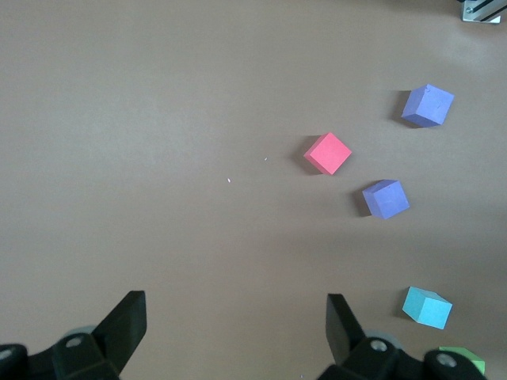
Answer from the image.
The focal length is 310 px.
### In a Cartesian frame with y pointing up over the image, would subtracting the y of the red block at x=328, y=153 from the y of the light blue block at x=426, y=308 give a positive or negative number?
Negative

### Which side of the red block at x=328, y=153 is the light blue block at x=426, y=308 not on, left or right?
Left

### Suppose a straight sweep across the picture passes the light blue block at x=426, y=308 and then the red block at x=328, y=153. Does it end on the right or left side?
Left

